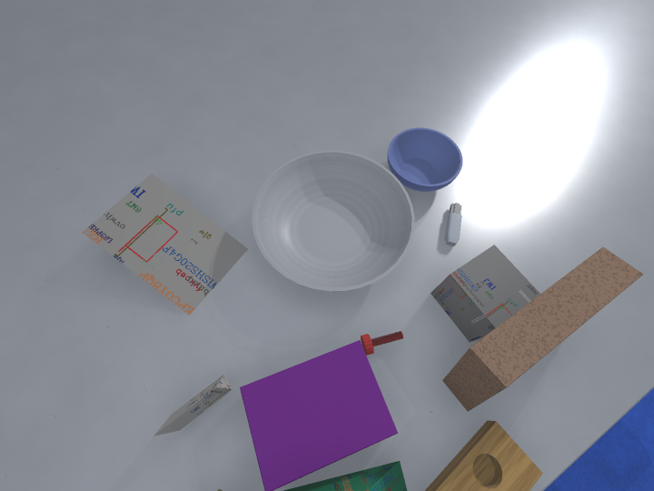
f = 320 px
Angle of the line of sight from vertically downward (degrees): 26 deg
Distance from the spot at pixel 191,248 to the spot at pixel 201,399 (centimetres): 16.0 centimeters
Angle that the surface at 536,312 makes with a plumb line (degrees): 78 deg
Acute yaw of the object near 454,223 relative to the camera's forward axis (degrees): 13 deg
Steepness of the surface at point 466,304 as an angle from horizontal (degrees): 90 deg
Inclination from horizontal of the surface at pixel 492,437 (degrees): 0 deg
